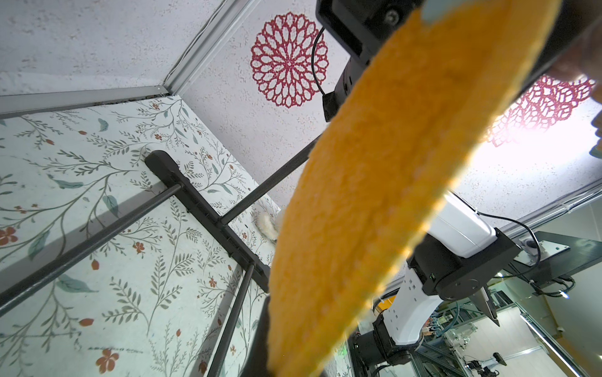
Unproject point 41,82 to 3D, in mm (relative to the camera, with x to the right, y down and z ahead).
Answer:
(-320, -128, 274)

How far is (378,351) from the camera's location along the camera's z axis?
1.723 feet

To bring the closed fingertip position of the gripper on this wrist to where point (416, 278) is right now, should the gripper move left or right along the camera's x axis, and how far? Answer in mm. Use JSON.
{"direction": "right", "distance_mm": 253}

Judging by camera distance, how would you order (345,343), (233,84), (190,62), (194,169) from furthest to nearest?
1. (233,84)
2. (190,62)
3. (194,169)
4. (345,343)

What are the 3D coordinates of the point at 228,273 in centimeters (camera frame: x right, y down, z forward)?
(-9.4, 13.0, 33.9)

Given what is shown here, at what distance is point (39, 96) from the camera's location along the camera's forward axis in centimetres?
26.5

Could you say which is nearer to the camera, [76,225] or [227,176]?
[76,225]

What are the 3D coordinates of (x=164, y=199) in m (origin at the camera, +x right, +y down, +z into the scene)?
(-0.177, 0.017, 0.306)

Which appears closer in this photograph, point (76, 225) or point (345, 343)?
point (345, 343)

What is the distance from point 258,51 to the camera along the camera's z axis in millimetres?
574

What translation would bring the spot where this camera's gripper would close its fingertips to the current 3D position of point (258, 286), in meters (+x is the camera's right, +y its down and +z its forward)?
(-0.050, 0.117, 0.283)

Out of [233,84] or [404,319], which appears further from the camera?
[233,84]

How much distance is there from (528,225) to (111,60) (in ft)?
4.029

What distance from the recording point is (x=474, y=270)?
299 mm

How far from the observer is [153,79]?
0.501 meters

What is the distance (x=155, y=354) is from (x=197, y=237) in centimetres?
14.7

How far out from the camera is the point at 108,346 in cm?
18.7

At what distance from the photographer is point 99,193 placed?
0.255m

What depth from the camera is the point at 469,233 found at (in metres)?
0.276

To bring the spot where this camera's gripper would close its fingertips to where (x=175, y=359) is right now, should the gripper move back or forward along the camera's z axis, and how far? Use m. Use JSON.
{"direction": "forward", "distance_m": 0.126}

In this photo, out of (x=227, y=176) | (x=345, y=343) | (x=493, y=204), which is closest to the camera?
(x=345, y=343)

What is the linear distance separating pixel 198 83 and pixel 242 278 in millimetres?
532

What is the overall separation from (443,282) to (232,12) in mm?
707

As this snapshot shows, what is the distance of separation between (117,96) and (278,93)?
1.239ft

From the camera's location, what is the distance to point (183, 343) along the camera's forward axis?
0.236 m

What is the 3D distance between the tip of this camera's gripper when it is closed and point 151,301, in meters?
0.215

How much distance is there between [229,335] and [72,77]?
1.367 feet
